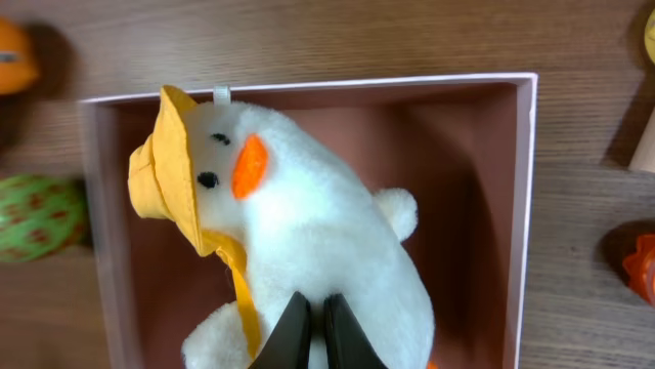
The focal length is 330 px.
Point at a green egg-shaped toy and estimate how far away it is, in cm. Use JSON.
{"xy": [42, 200], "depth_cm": 23.0}
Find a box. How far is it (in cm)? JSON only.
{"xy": [431, 133], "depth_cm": 20.9}
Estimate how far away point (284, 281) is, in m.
0.089
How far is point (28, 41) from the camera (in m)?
0.247
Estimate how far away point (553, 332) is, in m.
0.212
